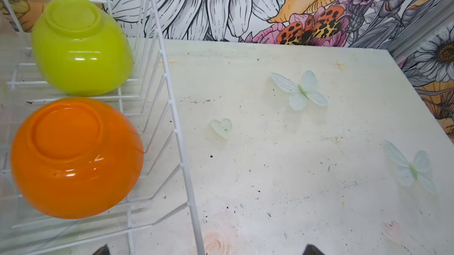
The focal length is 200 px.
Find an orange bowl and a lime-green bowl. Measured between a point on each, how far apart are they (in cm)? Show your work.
Orange bowl: pixel (75, 158), depth ≈ 16.1 cm
Lime-green bowl: pixel (81, 47), depth ≈ 21.5 cm
Gap in the image plane ≈ 11.2 cm
Depth gap = 21.5 - 16.1 = 5.4 cm
Straight-line distance = sqrt(gap in the image plane^2 + depth gap^2) = sqrt(11.2^2 + 5.4^2) = 12.4 cm
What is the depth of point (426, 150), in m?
0.396
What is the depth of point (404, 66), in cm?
55.5
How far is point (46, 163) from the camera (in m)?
0.155
